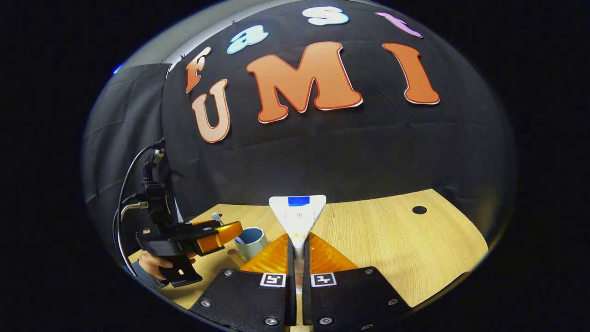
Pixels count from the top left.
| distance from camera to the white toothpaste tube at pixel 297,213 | 13.3 cm. |
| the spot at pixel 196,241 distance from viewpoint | 17.9 cm. |
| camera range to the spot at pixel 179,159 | 72.3 cm. |
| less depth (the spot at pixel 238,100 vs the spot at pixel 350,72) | The spot at pixel 350,72. |
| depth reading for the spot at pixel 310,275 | 6.7 cm. |
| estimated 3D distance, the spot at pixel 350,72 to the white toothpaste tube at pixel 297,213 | 50.2 cm. |
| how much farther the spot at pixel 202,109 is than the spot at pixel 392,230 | 32.6 cm. |
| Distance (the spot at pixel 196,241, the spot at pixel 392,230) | 42.9 cm. |
